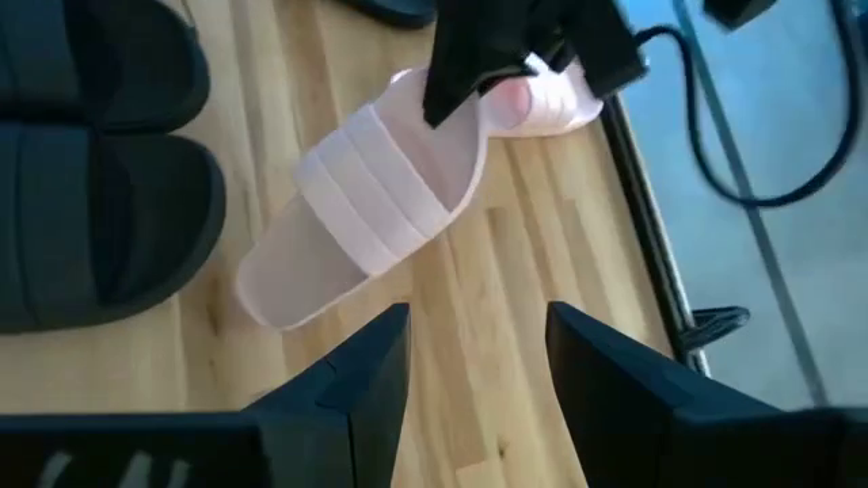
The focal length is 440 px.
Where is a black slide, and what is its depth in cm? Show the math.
Position in the image: (113, 201)
Edge pixels: (112, 137), (112, 320)
Size in pixels = 320 - 137 = 183 px
Physical size ≈ 9.9 cm
Distance from the camera = focal length * physical size / size in pixels = 440 * 9.9 / 183 = 23.8 cm
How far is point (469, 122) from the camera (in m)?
0.25
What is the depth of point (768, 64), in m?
2.12
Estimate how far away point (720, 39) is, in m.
2.07
